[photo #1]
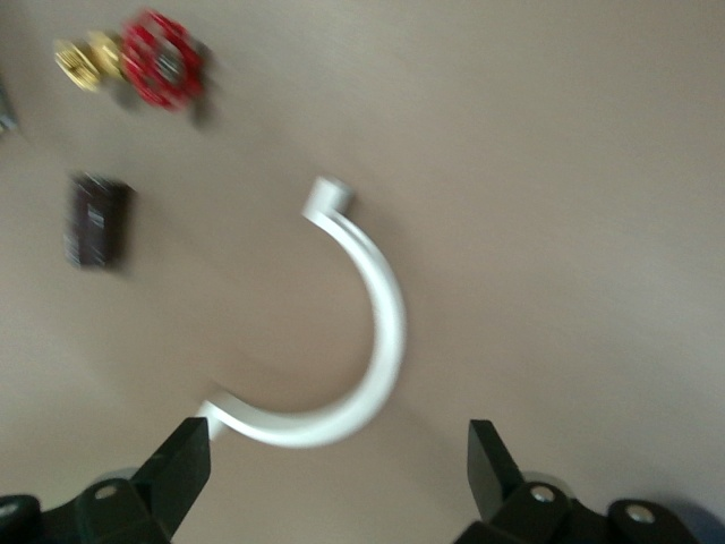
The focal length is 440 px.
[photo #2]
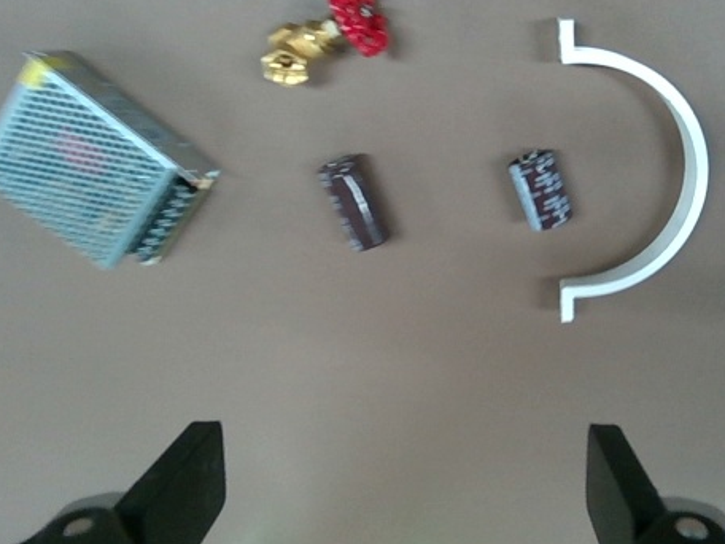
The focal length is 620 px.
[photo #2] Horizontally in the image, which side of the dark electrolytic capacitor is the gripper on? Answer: Left
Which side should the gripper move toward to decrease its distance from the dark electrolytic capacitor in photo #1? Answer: Left
